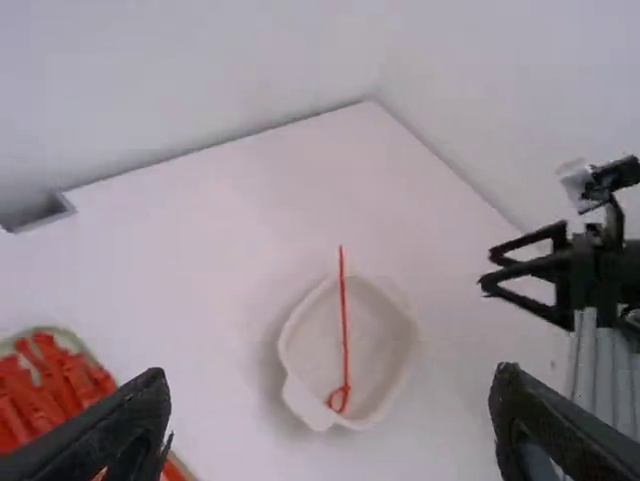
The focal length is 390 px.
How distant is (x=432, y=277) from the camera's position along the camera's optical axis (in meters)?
0.655

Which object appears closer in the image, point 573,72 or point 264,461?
point 264,461

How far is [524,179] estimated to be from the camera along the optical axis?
87.5cm

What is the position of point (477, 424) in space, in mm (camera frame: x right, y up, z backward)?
(208, -242, -506)

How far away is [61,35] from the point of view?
0.338 m

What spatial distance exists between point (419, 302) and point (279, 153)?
1.105ft

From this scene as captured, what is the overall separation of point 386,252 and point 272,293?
0.231m

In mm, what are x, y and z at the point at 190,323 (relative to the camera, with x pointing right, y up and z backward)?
(-136, -87, -413)

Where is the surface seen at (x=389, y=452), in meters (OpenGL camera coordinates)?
(0.076, -0.233, -0.426)

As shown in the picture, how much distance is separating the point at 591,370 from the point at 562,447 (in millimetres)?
756

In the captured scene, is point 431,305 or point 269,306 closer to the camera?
point 269,306

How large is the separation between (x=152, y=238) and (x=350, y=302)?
0.850 feet

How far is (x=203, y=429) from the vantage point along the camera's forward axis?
356 millimetres

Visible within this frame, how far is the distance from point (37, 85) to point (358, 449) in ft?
1.530

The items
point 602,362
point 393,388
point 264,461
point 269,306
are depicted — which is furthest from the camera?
point 602,362

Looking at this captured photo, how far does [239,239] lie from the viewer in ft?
1.684

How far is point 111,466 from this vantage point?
0.255ft

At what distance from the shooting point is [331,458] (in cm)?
39.3

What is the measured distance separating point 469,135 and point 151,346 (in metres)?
0.814

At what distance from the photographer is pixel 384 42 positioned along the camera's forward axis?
828mm

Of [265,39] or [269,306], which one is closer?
[269,306]

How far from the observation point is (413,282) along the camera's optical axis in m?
0.624

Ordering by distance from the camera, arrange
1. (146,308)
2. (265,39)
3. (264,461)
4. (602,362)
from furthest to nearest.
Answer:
(602,362), (265,39), (146,308), (264,461)
